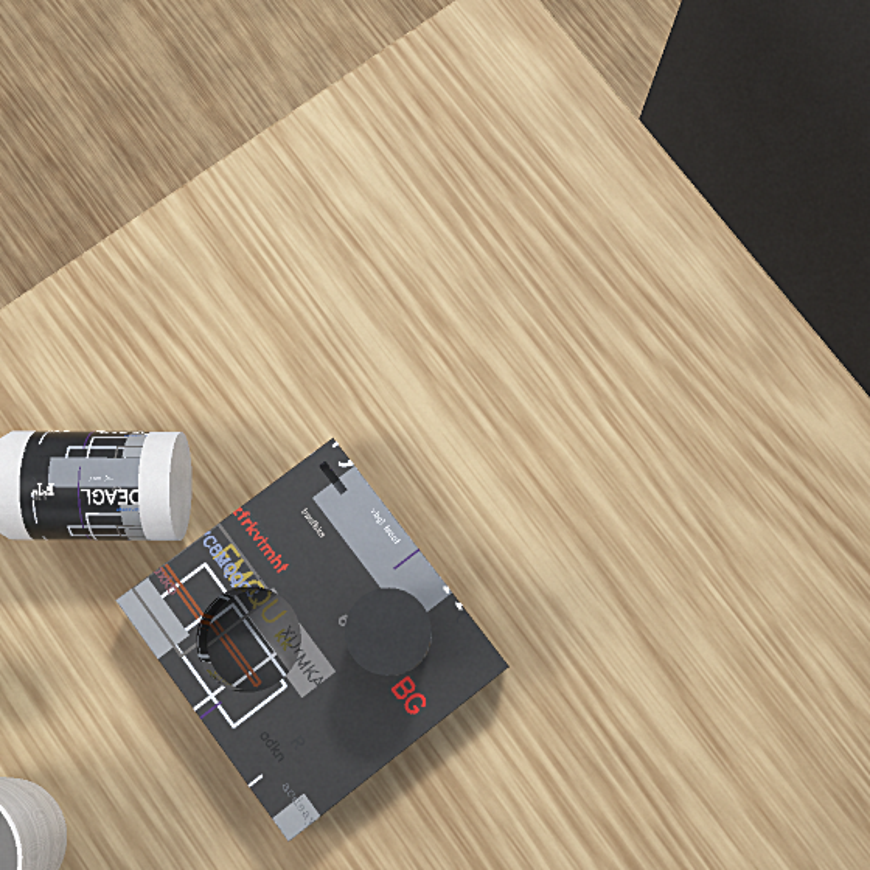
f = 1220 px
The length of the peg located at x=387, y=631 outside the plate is 45 mm.
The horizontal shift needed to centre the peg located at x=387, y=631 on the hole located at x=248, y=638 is 70 mm.
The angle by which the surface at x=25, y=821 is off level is 89°.
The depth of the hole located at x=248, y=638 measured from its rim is 28 mm.
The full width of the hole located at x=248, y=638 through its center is 52 mm.
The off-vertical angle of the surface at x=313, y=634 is 90°.
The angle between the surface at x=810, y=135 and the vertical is 0°.
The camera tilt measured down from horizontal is 79°.
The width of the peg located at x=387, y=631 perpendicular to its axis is 40 mm.
